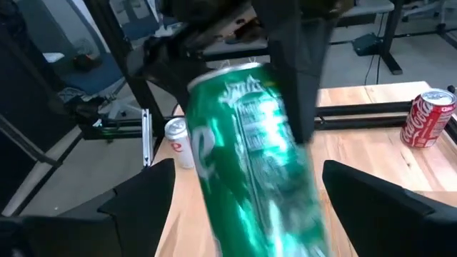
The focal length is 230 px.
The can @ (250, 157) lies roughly 0.5 cm from the fingertips.
